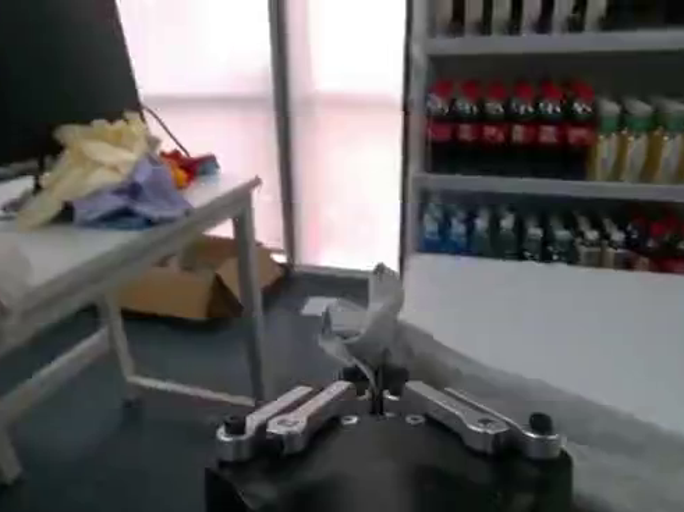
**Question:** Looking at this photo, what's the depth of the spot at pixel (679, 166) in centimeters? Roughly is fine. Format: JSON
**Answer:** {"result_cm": 115}

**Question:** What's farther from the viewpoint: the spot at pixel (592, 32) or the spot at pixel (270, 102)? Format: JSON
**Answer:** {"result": "spot at pixel (270, 102)"}

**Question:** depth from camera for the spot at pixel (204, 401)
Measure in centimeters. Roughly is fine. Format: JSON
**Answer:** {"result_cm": 142}

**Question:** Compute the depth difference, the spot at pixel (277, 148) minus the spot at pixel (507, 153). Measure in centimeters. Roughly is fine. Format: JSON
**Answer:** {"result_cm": 79}

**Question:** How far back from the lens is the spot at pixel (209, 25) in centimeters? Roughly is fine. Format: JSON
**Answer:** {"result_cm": 198}

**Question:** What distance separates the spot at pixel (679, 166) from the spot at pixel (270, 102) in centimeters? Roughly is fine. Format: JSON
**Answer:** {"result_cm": 153}

